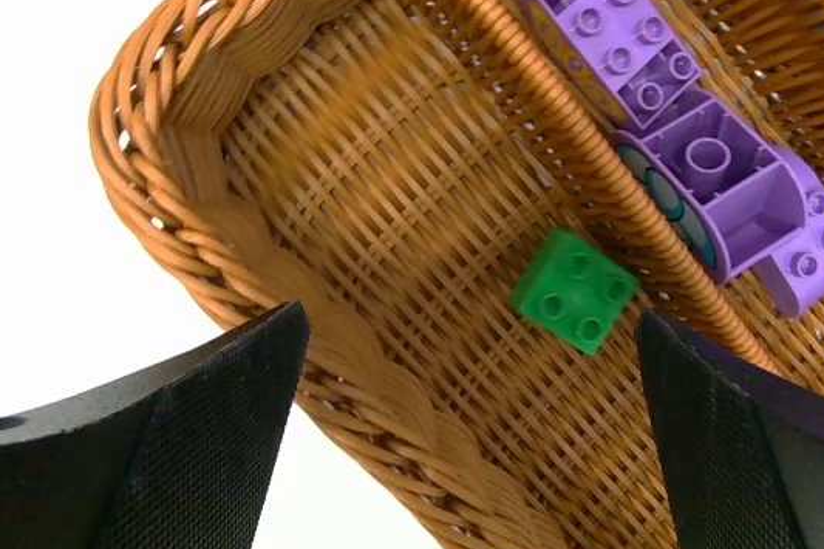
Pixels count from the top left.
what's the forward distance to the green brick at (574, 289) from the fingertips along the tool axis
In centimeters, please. 3.4 centimeters.
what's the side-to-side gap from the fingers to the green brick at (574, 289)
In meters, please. Right 0.032 meters.
